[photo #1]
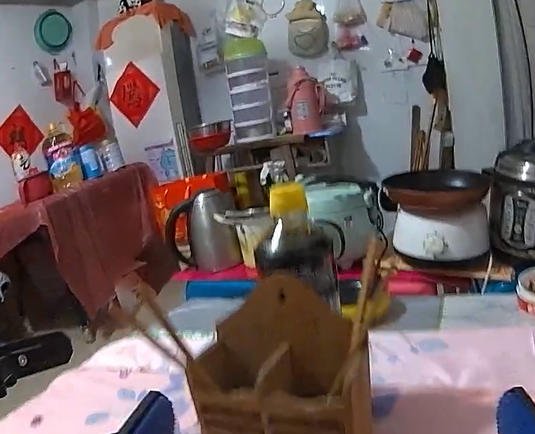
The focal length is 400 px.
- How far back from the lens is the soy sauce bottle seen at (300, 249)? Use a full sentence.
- The soy sauce bottle seen at (300, 249) lies at roughly 342 millimetres from the camera.
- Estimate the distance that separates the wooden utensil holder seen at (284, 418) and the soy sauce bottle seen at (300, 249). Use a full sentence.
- The wooden utensil holder seen at (284, 418) and the soy sauce bottle seen at (300, 249) are 142 millimetres apart.
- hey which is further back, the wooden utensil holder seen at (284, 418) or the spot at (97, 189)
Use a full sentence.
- Checking the wooden utensil holder seen at (284, 418) against the spot at (97, 189), the farther from the camera turns out to be the spot at (97, 189).
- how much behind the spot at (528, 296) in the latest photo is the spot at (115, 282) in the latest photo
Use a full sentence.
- The depth gap between the spot at (528, 296) in the latest photo and the farther spot at (115, 282) in the latest photo is 1433 millimetres.
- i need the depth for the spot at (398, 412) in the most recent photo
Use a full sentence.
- The distance between the lens and the spot at (398, 412) in the most recent photo is 377 millimetres.
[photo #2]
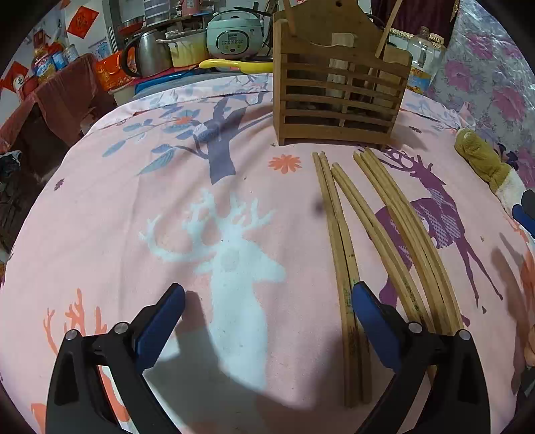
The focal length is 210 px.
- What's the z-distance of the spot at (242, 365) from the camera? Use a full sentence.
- The distance between the lens and the spot at (242, 365) is 92 millimetres.
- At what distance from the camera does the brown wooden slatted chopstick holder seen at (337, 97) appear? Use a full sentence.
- The distance between the lens and the brown wooden slatted chopstick holder seen at (337, 97) is 172 millimetres.
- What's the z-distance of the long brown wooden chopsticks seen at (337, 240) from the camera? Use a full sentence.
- The depth of the long brown wooden chopsticks seen at (337, 240) is 139 millimetres.
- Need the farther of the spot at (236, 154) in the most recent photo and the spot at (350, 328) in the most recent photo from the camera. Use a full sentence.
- Comparing the spot at (350, 328) in the most recent photo and the spot at (236, 154) in the most recent photo, the more distant object is the spot at (236, 154) in the most recent photo.
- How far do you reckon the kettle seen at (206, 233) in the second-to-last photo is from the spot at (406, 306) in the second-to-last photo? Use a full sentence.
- The vector from the kettle seen at (206, 233) in the second-to-last photo to the spot at (406, 306) in the second-to-last photo has a length of 600 millimetres.
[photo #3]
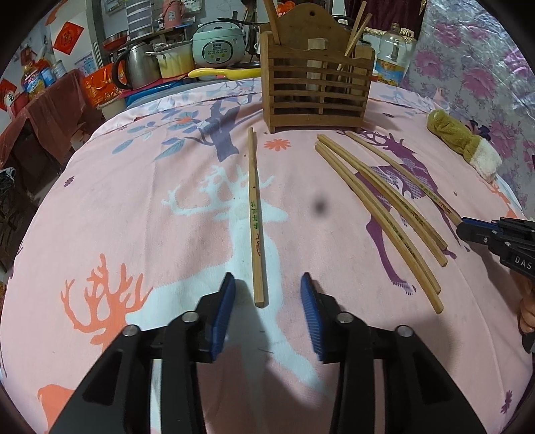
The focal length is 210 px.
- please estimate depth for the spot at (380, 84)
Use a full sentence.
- Relative to the camera, the spot at (380, 84) sits at a depth of 447 millimetres.
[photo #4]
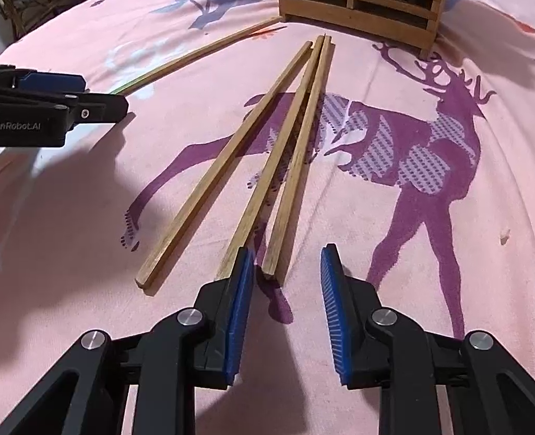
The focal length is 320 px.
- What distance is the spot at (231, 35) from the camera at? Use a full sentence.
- From the lens, the spot at (231, 35) is about 237 millimetres away.
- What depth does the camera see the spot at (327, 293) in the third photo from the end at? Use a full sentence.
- The distance between the lens and the spot at (327, 293) in the third photo from the end is 117 millimetres.
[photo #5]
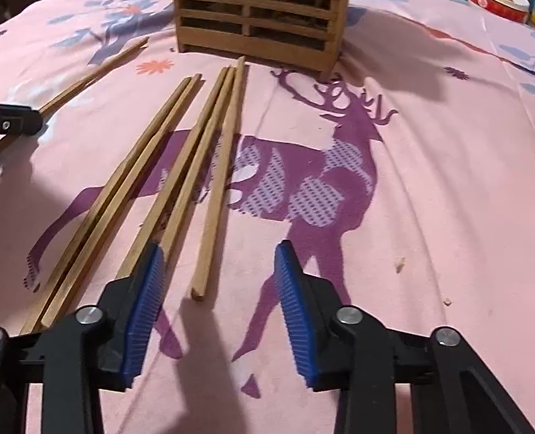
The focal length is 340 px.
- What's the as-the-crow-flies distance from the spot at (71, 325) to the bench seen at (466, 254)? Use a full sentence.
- Measured in 3D, the distance from the spot at (71, 325) to the bench seen at (466, 254) is 171 millimetres.
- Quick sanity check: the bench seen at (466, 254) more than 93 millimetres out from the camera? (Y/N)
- Y
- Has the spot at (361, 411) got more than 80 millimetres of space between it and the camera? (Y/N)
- N
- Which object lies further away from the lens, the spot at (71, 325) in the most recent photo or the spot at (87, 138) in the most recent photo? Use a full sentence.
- Comparing how far the spot at (71, 325) in the most recent photo and the spot at (87, 138) in the most recent photo are from the camera, the farther is the spot at (87, 138) in the most recent photo.
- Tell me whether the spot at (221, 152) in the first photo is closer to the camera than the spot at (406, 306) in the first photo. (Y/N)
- N
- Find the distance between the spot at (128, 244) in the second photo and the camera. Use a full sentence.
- The range from the camera to the spot at (128, 244) in the second photo is 131 millimetres.
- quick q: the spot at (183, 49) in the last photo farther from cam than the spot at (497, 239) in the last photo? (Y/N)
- Y
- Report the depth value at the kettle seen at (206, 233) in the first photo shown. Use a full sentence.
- The image puts the kettle seen at (206, 233) in the first photo shown at a depth of 1091 millimetres.
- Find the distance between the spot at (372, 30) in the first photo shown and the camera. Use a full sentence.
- From the lens, the spot at (372, 30) in the first photo shown is about 2131 millimetres away.
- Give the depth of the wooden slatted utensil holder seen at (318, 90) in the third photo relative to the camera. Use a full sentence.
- In camera coordinates, the wooden slatted utensil holder seen at (318, 90) in the third photo has a depth of 214 millimetres.
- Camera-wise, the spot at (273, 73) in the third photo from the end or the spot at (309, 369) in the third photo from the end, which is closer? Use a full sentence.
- Checking the spot at (273, 73) in the third photo from the end against the spot at (309, 369) in the third photo from the end, the one with less depth is the spot at (309, 369) in the third photo from the end.
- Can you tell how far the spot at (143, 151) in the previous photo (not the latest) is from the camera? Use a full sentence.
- The estimated depth of the spot at (143, 151) in the previous photo (not the latest) from the camera is 170 millimetres.
